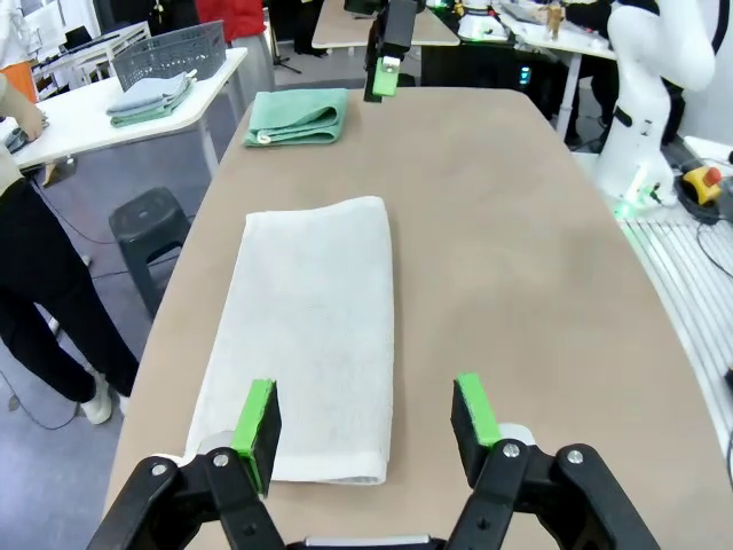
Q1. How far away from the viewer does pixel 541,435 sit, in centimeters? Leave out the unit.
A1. 32.6

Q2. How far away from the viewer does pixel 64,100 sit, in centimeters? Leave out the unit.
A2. 110.9

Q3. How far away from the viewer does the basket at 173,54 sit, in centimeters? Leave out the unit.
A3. 90.7

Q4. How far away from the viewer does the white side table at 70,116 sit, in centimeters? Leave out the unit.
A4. 97.3

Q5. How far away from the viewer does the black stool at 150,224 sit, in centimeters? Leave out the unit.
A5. 130.4

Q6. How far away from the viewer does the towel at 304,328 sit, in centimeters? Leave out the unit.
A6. 41.7

